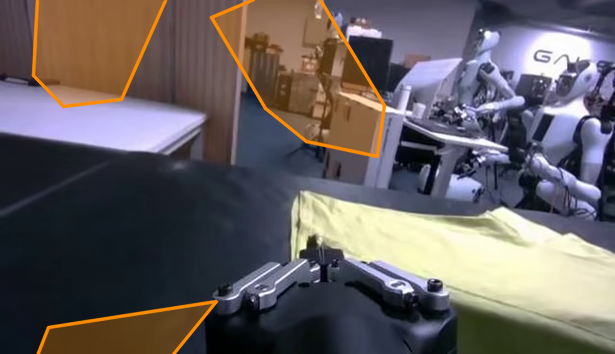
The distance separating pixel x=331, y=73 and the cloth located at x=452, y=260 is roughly 119.3 inches.
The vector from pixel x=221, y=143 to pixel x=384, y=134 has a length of 25.2 inches.
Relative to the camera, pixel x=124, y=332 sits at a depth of 9.9 inches.
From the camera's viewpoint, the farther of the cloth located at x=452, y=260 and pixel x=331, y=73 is pixel x=331, y=73.
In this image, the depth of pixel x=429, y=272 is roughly 15.7 inches.
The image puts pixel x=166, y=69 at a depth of 53.1 inches.
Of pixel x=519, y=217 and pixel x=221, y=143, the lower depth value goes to pixel x=519, y=217.
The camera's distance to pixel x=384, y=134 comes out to 50.0 inches.
